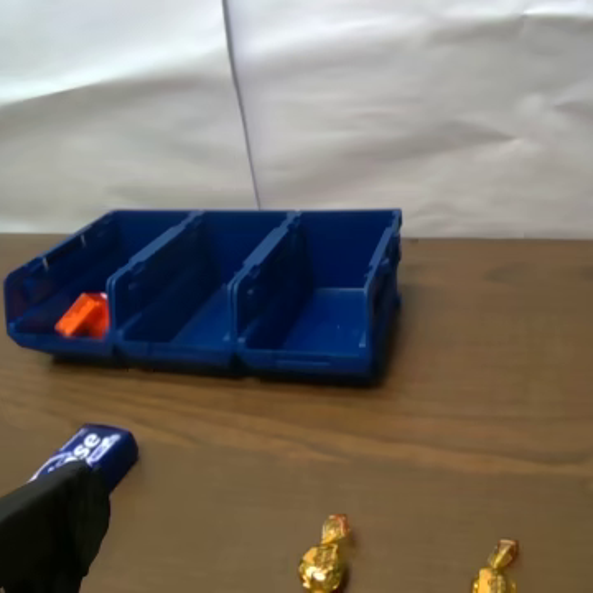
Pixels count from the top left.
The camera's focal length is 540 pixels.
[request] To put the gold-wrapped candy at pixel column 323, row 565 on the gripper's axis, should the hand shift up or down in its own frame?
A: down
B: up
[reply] A
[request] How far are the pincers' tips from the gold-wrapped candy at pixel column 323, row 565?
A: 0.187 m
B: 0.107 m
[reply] A
